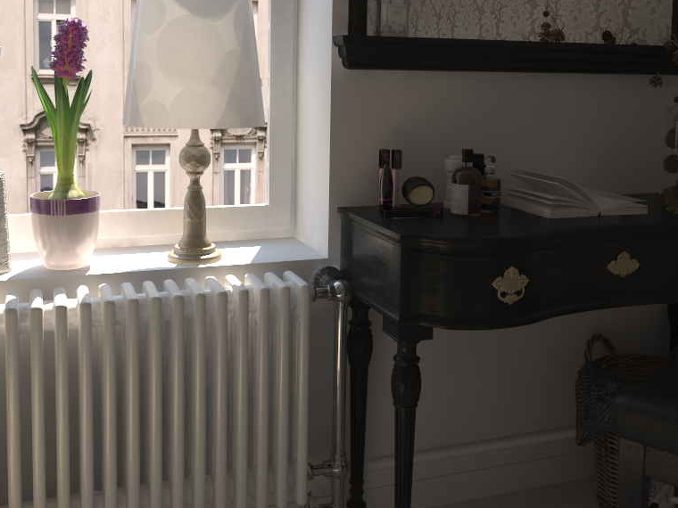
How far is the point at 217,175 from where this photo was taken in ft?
6.83

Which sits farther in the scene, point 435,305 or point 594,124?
point 594,124

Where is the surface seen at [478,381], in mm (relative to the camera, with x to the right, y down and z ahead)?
(377, 341, 2215)

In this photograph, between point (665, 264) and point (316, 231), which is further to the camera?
point (316, 231)

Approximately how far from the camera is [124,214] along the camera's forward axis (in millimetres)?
2004

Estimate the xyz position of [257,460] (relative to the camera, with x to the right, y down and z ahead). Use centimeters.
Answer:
(-18, 46, 185)

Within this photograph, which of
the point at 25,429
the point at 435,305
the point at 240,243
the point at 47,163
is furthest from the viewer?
the point at 240,243

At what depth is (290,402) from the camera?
193 cm

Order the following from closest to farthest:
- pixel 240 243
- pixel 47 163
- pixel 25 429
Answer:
pixel 25 429
pixel 47 163
pixel 240 243

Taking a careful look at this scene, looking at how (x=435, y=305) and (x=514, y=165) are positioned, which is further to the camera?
(x=514, y=165)

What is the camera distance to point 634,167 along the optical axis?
2.26 metres

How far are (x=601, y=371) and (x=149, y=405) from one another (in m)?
1.16

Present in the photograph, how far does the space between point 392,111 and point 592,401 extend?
886mm

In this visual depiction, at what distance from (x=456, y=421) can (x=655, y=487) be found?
0.50m

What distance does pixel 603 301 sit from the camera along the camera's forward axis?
1.84 m

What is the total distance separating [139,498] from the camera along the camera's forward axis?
1.76 m

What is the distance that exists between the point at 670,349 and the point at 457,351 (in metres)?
0.69

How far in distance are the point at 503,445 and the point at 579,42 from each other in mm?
1120

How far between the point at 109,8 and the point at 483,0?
37.5 inches

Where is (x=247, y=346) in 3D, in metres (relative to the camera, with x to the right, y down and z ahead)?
(-0.20, 0.20, 1.77)

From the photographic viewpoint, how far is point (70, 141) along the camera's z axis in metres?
1.76

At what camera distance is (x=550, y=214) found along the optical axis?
186 centimetres

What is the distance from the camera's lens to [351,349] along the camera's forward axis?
6.49 ft
